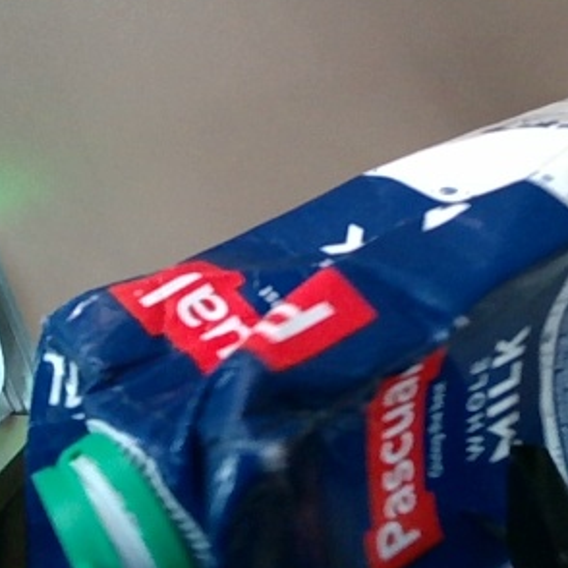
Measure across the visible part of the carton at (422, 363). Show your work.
True size ~ 8.0 cm
Edge pixels: (346, 183), (507, 560)
Size in pixels = sqrt((507 - 346)**2 + (560 - 183)**2) = 410 px
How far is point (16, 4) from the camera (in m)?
0.41
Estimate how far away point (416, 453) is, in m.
0.12
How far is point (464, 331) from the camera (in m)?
0.12
